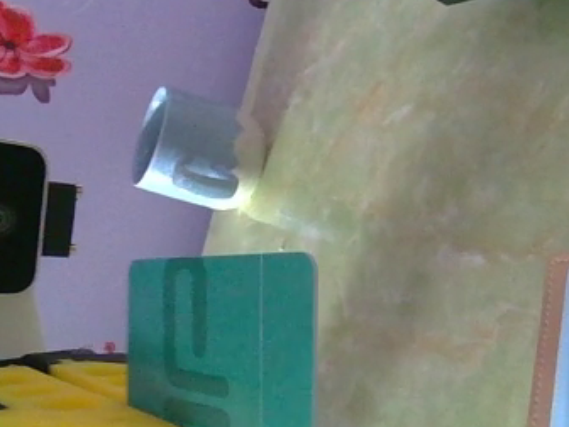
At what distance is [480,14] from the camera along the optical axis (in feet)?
1.15

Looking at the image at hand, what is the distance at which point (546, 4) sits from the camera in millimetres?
306

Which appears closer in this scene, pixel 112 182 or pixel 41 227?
pixel 41 227

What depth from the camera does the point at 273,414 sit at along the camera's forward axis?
96 mm

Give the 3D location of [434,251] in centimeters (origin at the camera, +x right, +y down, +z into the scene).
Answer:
(7.5, 1.9, 32.8)

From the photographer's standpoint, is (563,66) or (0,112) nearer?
(563,66)

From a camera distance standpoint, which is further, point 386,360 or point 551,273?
point 386,360

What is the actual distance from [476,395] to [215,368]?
19.7cm

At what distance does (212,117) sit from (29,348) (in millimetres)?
380

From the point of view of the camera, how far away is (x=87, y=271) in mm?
690

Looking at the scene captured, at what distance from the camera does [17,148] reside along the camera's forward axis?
17.9 cm

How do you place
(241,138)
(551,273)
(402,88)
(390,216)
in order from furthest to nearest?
(241,138) → (402,88) → (390,216) → (551,273)

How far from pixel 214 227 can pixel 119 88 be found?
18.6cm

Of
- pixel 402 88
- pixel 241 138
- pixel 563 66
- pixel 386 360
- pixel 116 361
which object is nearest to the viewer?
pixel 116 361

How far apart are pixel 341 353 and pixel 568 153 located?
0.578 feet

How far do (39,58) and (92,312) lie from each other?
0.862 ft

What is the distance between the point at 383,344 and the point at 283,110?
10.76 inches

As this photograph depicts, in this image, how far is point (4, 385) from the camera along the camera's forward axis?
0.446ft

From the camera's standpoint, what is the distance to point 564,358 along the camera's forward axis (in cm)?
22.9

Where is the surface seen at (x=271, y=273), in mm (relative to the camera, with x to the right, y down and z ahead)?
(-2, 9, 98)

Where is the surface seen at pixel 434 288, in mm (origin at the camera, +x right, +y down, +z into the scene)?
(73, 37, 320)

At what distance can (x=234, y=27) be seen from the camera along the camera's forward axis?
749mm

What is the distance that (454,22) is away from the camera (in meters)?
0.37
